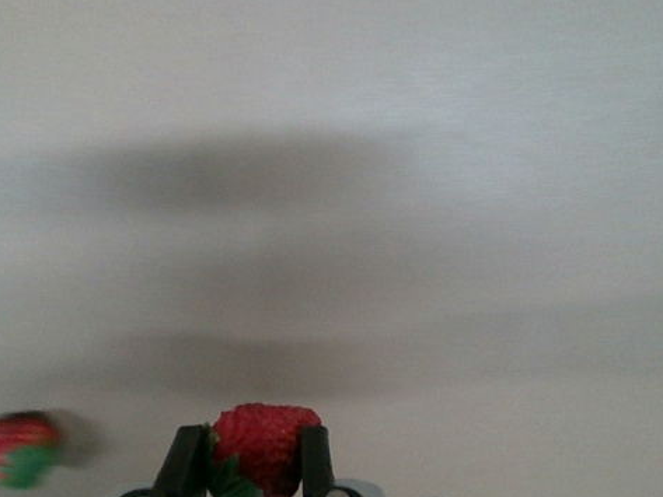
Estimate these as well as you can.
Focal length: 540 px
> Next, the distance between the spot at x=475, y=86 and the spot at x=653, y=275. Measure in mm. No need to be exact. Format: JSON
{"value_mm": 109}
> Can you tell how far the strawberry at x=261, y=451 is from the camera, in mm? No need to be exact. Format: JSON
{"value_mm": 140}
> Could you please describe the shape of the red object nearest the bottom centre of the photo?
Rounded, with a bumpy surface
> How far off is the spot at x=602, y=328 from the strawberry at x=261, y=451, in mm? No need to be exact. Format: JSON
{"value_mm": 170}
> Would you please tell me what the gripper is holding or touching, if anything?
The gripper is holding a red strawberry with green leaves between its black fingers.
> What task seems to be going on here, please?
The robot or hand-held gripper seems to be picking up or moving strawberries.
